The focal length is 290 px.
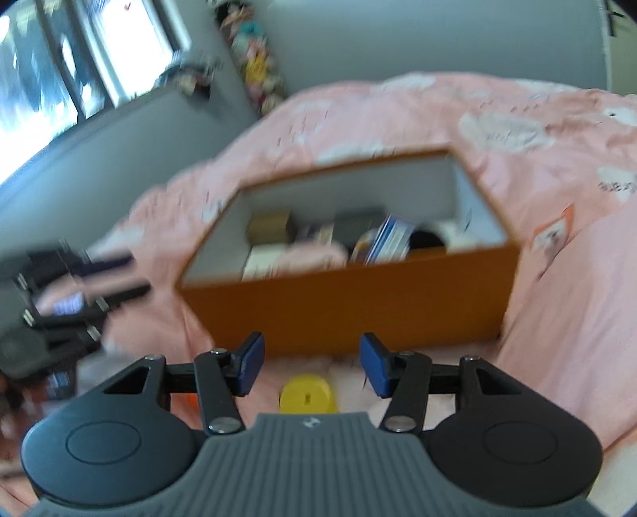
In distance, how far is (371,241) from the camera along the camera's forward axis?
0.334m

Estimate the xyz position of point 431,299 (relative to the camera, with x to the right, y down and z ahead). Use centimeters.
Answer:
(9.4, 2.5, 22.6)

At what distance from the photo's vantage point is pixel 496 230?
0.224 metres

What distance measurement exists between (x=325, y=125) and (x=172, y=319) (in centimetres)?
52.4

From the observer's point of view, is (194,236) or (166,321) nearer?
(166,321)

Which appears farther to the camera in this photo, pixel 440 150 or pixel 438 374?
pixel 440 150

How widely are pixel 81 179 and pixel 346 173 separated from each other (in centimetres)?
136.1

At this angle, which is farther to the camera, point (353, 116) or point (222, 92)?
point (222, 92)

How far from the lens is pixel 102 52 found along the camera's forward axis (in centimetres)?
107.1

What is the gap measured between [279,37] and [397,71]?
88.5 centimetres

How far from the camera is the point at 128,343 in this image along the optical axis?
0.276 meters

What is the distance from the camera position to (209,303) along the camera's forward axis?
26.3 cm

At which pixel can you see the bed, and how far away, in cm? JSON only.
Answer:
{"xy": [557, 298], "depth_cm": 19.0}

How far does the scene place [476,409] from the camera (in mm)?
56

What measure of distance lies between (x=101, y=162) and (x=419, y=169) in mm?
1472

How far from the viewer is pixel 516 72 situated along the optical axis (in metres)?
1.208

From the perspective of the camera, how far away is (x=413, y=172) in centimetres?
36.9

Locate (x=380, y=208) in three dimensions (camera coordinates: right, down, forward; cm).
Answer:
(9.6, -8.4, 41.1)
